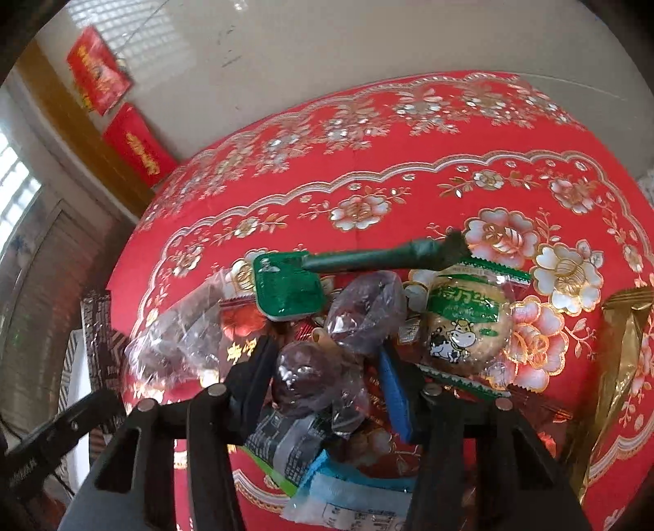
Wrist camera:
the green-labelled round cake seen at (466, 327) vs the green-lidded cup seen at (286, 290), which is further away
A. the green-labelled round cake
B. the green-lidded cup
B
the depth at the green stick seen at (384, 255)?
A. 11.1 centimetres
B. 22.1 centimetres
A
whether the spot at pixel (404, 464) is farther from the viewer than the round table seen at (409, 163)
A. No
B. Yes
A
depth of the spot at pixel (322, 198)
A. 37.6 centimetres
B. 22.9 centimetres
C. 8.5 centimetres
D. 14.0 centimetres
B
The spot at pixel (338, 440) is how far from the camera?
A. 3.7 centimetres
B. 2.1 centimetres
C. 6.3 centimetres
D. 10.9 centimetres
D
